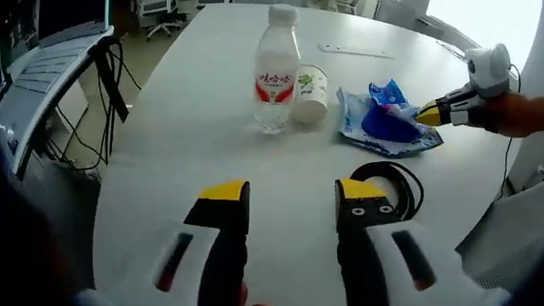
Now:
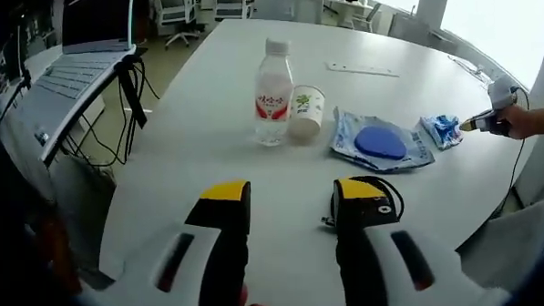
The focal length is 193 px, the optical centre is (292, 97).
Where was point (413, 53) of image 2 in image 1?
[403, 36]
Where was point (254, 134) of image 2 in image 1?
[253, 121]
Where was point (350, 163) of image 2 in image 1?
[360, 148]
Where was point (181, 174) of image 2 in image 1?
[171, 175]
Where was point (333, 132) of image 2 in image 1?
[339, 116]
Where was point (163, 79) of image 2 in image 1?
[145, 70]
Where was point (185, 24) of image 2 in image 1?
[166, 14]
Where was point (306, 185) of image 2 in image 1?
[318, 176]
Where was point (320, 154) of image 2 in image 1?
[327, 140]
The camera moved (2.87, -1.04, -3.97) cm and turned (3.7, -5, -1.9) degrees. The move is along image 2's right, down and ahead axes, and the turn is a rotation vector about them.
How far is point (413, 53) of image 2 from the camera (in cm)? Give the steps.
Match in image 1: (403, 36)
Lens distortion: too large to triangulate
Depth ≈ 96.2 cm
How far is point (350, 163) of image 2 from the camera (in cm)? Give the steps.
Match in image 1: (360, 148)
Lens distortion: small
With the camera's turn undone = (360, 148) rotated by (-3.7, 5, 1.9) degrees = (379, 166)
Parallax in x = 379 − 350 = 29 px
Pixels from centre = 379 − 292 = 87 px
Depth = (focal length × move right − pixels from centre × move ahead) ÷ parallax = (193 × 2.87 − 87 × (-3.97)) ÷ 29 = (553.91 − (-345.39)) ÷ 29 = 899.3 ÷ 29 = 31.0 cm
